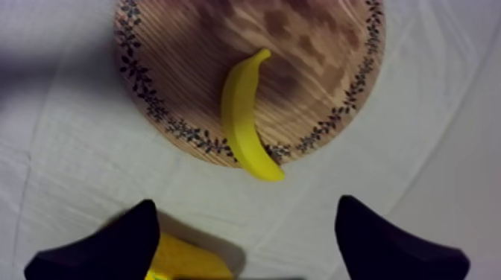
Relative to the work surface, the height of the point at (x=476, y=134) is 4.9 cm.
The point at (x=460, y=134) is 2.4 cm above the work surface.
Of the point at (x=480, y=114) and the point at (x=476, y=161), the point at (x=480, y=114) is lower.
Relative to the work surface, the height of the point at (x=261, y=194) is 0.0 cm.
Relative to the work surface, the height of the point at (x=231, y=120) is 3.7 cm.
